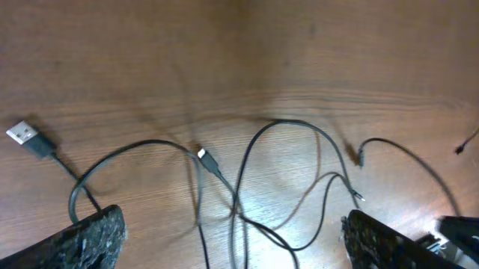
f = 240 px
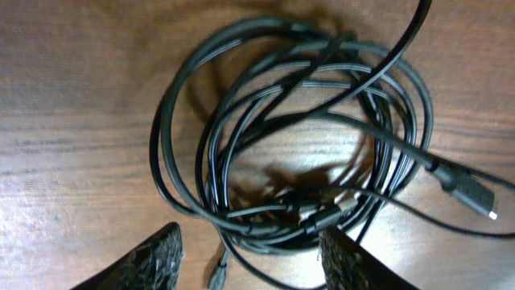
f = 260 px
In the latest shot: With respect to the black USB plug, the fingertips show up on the left side of the frame.
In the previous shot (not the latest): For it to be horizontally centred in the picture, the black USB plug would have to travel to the right.
